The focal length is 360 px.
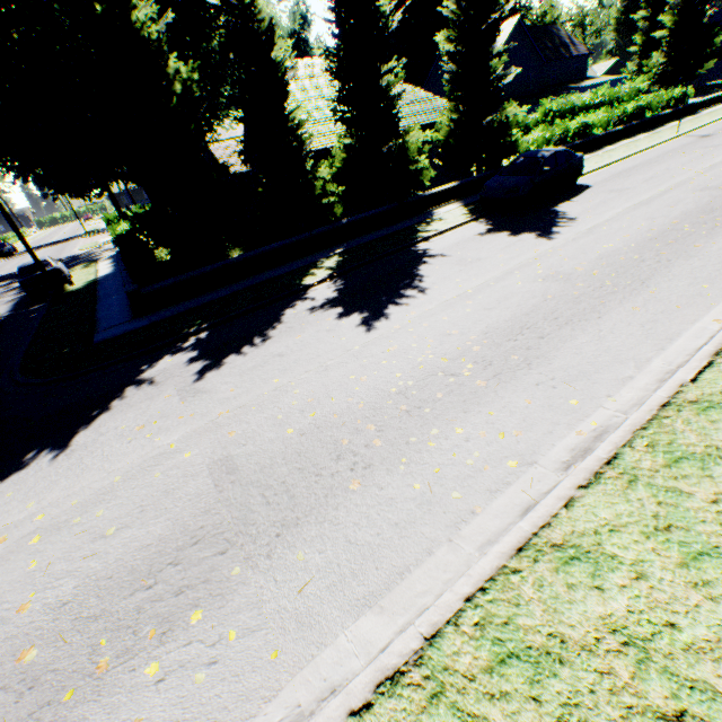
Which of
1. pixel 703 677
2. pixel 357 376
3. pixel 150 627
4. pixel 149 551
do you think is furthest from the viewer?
pixel 357 376

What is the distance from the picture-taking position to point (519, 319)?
6867 millimetres

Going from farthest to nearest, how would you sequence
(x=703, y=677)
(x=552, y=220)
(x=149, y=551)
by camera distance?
(x=552, y=220) > (x=149, y=551) > (x=703, y=677)

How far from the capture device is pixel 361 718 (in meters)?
2.51

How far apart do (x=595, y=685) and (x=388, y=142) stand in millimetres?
18224

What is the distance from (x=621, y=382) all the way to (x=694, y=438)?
1.20m

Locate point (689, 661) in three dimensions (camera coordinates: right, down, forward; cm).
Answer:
(220, 202, 242)

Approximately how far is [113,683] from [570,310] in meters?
7.99

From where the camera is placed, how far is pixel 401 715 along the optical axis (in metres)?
2.48

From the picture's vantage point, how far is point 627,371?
16.7ft

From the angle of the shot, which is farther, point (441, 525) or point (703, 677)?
point (441, 525)

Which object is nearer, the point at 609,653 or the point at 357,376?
the point at 609,653

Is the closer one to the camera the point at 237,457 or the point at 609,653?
the point at 609,653

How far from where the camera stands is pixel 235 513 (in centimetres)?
436

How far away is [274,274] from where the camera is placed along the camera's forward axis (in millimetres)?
12734

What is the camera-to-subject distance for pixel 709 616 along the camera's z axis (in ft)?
8.52

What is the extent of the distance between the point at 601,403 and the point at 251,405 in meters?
5.27

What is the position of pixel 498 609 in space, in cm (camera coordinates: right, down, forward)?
(110, 199, 289)

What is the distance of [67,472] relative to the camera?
18.6 ft

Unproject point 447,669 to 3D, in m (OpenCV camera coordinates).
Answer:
(0.63, 2.26, 2.64)

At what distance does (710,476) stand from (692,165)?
1708cm

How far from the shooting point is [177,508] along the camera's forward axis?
461cm

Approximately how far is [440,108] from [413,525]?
77.1 ft
